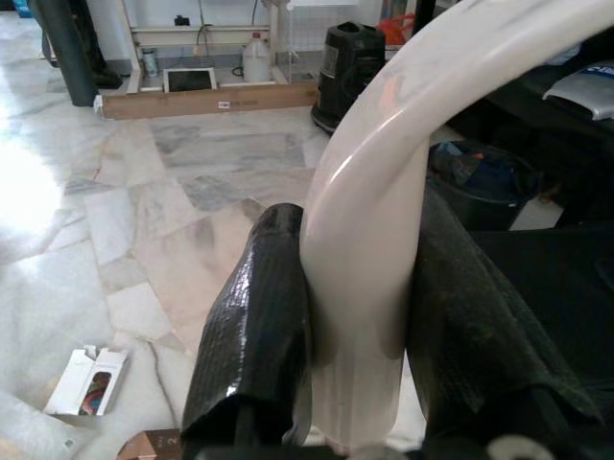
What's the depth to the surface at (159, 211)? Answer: 45.7 inches
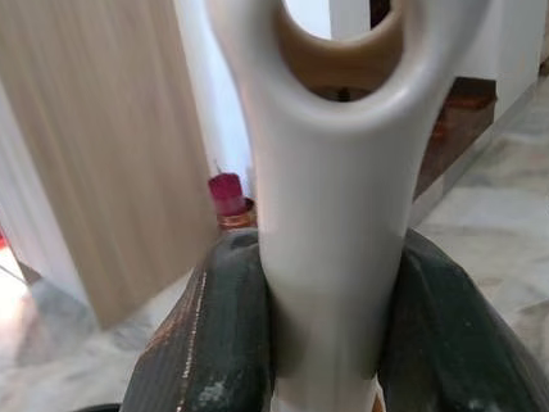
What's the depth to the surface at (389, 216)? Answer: 2.6 inches
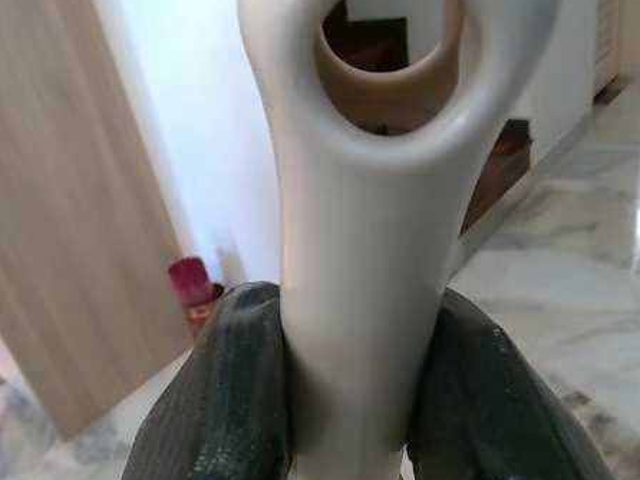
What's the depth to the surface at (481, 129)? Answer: 2.4 inches
